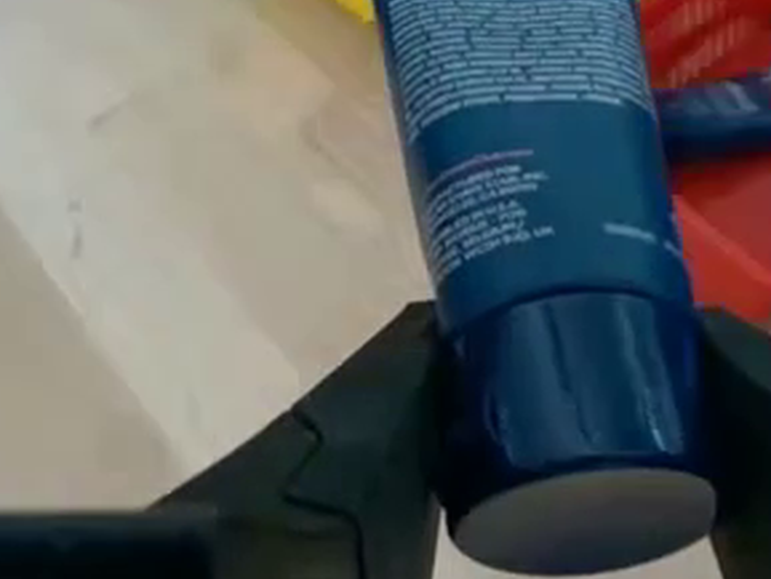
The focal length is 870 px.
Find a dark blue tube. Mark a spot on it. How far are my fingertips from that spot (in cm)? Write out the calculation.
Where the fingertips would meet: at (558, 337), depth ≈ 10.9 cm
Dark blue tube: at (524, 105), depth ≈ 9.5 cm
Forward = object depth - fingertip depth = 9.5 - 10.9 = -1.4 cm
Right of the fingertips ≈ -0.5 cm
Down from the fingertips ≈ -2.8 cm
Straight-line distance = √(forward² + right² + down²) = √((-1.4)² + (-0.5)² + (-2.8)²) = 3.2 cm
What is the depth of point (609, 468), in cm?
7.8
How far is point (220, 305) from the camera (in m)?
0.325
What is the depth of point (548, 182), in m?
0.091
